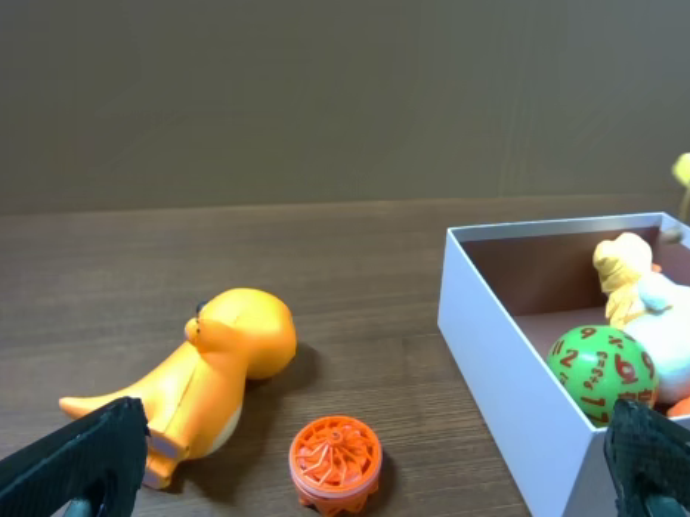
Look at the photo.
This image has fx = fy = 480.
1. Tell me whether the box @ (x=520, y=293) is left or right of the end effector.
Right
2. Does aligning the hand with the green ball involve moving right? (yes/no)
Yes
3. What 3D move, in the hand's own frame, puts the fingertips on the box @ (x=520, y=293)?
Right by 0.119 metres, down by 0.137 metres, forward by 0.278 metres
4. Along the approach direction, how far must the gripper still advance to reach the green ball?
0.153 metres
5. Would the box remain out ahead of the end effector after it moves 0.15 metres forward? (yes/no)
Yes
